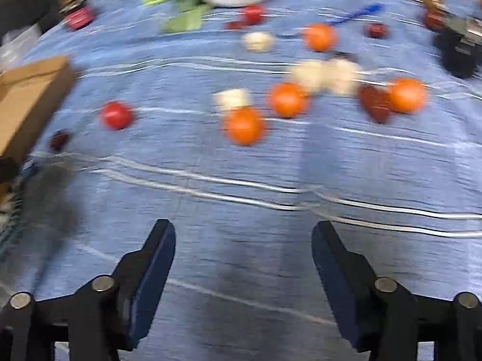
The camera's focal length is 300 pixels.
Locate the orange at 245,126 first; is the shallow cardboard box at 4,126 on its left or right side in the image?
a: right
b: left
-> b
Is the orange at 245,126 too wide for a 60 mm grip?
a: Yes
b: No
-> b
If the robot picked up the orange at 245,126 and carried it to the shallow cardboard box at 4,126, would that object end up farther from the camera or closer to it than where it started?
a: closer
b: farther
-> b
